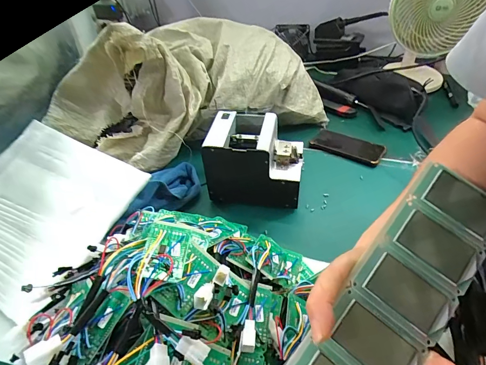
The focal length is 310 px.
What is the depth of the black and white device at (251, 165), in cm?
62.4
